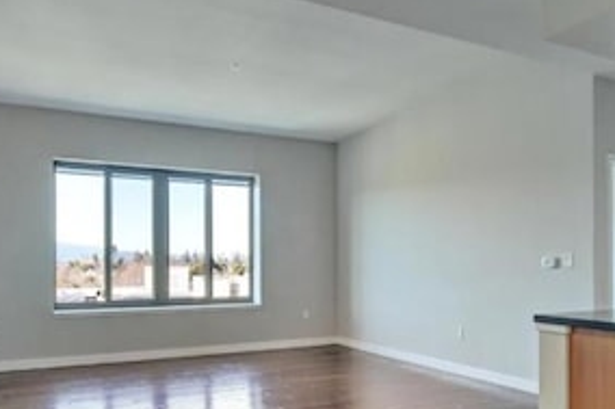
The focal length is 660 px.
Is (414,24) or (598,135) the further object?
(598,135)

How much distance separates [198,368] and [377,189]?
9.50 feet

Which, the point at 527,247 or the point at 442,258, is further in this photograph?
the point at 442,258

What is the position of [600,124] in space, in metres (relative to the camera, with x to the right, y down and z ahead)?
(2.35, -0.66, 5.05)

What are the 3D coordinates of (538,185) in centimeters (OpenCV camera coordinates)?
(200, -18, 553)

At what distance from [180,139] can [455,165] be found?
11.5 ft

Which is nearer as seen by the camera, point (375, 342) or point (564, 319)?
point (564, 319)

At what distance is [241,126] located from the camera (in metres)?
8.53

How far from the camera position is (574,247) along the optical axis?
16.6 feet

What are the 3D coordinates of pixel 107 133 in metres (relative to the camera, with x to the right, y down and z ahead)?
(-2.15, -0.77, 8.25)

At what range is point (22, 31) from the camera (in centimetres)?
545

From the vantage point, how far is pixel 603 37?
299 cm

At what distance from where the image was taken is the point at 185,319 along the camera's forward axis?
27.5 feet

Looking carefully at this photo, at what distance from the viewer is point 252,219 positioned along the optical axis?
8950 millimetres

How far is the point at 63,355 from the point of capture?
788 centimetres

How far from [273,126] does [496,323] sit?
12.7ft

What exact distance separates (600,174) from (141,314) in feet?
18.0

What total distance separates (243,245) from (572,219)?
15.8ft

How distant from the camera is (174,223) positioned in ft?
28.2

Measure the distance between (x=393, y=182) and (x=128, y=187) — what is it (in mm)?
3085

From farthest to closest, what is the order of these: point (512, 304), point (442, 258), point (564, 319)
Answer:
point (442, 258) → point (512, 304) → point (564, 319)

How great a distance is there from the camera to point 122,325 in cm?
811

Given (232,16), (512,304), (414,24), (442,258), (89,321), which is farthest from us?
(89,321)
